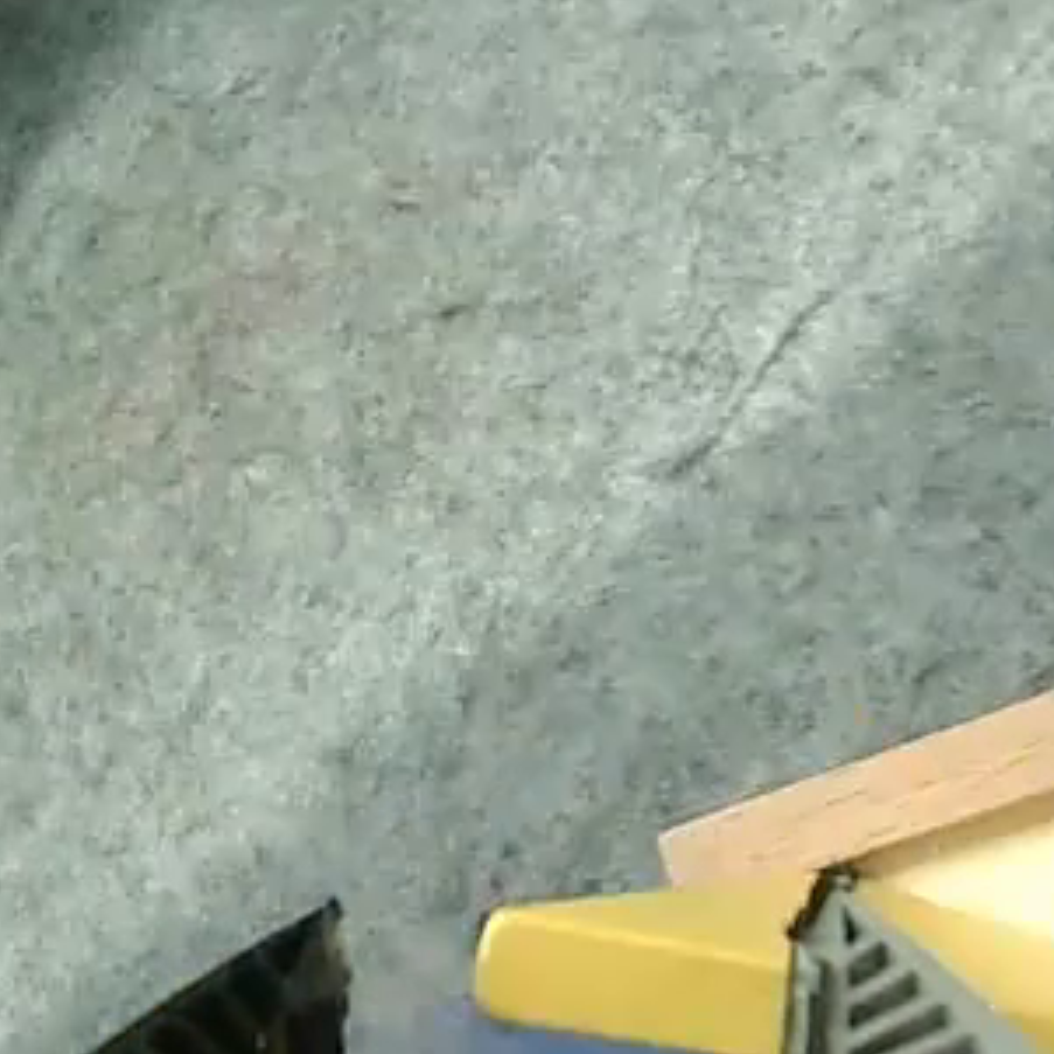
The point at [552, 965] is 5.5 cm above the table.
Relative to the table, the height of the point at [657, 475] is 0.0 cm.
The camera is 18.1 cm above the table.
